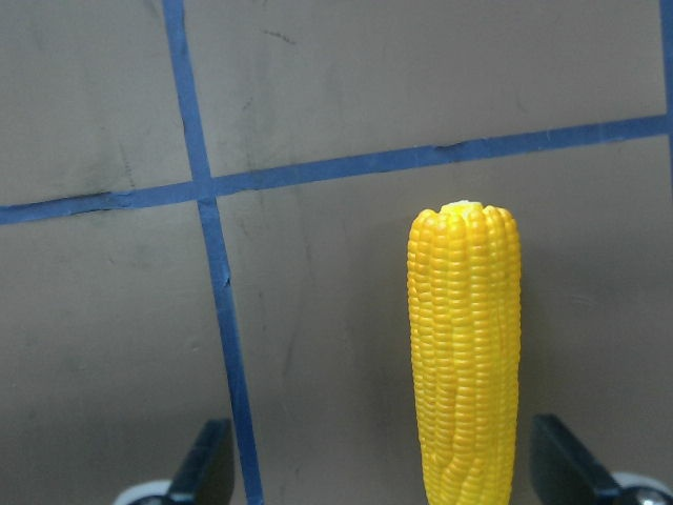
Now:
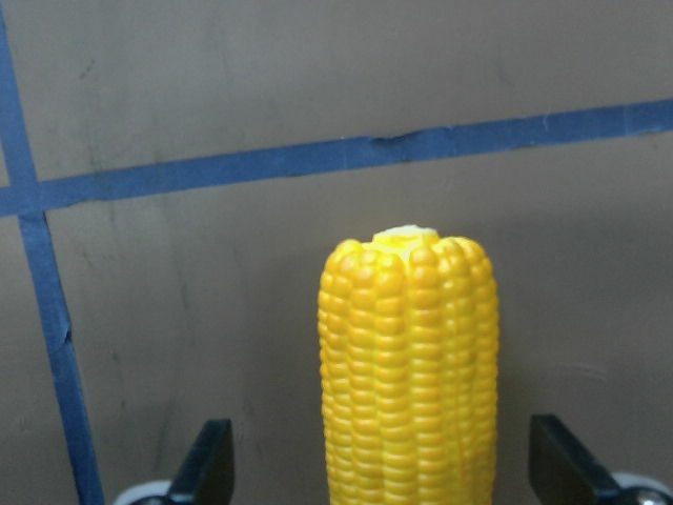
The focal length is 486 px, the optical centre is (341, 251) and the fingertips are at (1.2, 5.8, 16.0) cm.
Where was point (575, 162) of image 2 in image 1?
[568, 160]
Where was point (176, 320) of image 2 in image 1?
[302, 269]
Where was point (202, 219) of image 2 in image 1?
[321, 201]
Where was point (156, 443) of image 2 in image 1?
[285, 356]
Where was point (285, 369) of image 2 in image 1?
[376, 301]
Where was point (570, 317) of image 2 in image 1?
[566, 262]
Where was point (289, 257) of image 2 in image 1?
[379, 226]
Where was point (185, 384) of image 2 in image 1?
[307, 314]
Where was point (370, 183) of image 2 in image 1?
[433, 176]
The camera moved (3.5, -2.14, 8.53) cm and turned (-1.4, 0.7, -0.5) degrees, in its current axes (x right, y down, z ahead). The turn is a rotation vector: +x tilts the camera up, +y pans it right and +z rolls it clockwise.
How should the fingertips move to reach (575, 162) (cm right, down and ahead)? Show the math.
Same point in image 1: (568, 160)
Lens distortion: small
With the camera's turn undone = (568, 160) rotated by (1.4, -0.7, 0.5) degrees = (563, 150)
Shift in x = 563 − 575 = -12 px
Pixels from centre = 563 − 341 = 222 px
Depth = (focal length × move right − pixels from centre × move ahead) / shift = (486 × 3.5 − 222 × 8.53) / (-12) = (1701 − 1893.66) / (-12) = -192.66 / (-12) = 16.1 cm
Right of the camera = (x − centre x) × depth / focal length = (575 − 341) × 16.1 / 486 = 7.8 cm
Down from the camera = (y − centre y) × depth / focal length = (162 − 251) × 16.1 / 486 = -2.9 cm
From the fingertips = (right, down, depth) − fingertips = (7.8, -2.9, 16.1) − (1.2, 5.8, 16.0) = (6.6, -8.7, 0.1) cm
Would the fingertips close on that exact spot? no
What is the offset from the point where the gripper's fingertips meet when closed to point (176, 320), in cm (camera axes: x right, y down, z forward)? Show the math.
Same point in image 1: (302, 269)
Lens distortion: small
With the camera's turn undone = (302, 269) rotated by (1.4, -0.7, 0.5) degrees = (296, 257)
Shift in x = 296 − 176 = 120 px
Pixels from centre = 296 − 341 = -45 px
Depth = (focal length × move right − pixels from centre × move ahead) / shift = (486 × 3.5 − (-45) × 8.53) / 120 = (1701 − (-383.85)) / 120 = 2084.85 / 120 = 17.4 cm
Right of the camera = (x − centre x) × depth / focal length = (176 − 341) × 17.4 / 486 = -5.9 cm
Down from the camera = (y − centre y) × depth / focal length = (320 − 251) × 17.4 / 486 = 2.5 cm
From the fingertips = (right, down, depth) − fingertips = (-5.9, 2.5, 17.4) − (1.2, 5.8, 16.0) = (-7.1, -3.3, 1.4) cm
Would the fingertips close on that exact spot? no
